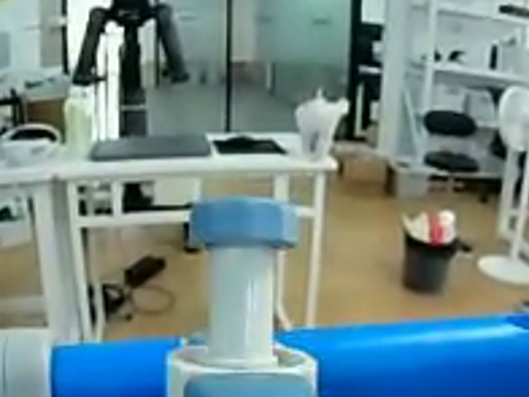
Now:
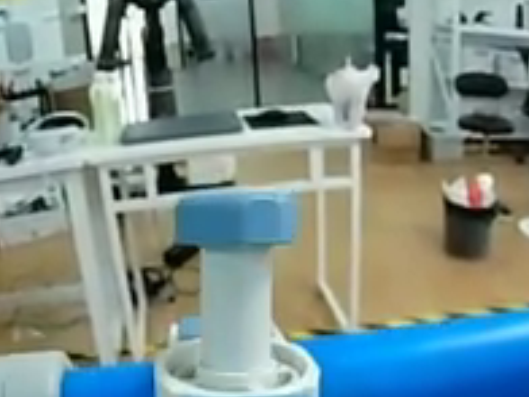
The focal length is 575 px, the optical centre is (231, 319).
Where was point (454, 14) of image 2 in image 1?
[429, 52]
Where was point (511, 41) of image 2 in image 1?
[483, 81]
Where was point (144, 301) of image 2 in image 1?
[102, 316]
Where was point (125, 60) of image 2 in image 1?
[100, 76]
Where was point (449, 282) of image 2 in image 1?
[405, 315]
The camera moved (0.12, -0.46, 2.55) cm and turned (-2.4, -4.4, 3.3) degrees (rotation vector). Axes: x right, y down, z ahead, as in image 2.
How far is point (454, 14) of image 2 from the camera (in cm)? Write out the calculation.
Same point in image 1: (429, 52)
Lens distortion: too large to triangulate
Depth by eye: about 351.8 cm
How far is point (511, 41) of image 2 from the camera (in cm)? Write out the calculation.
Same point in image 1: (483, 81)
Lens distortion: too large to triangulate
Depth by eye: about 367.0 cm
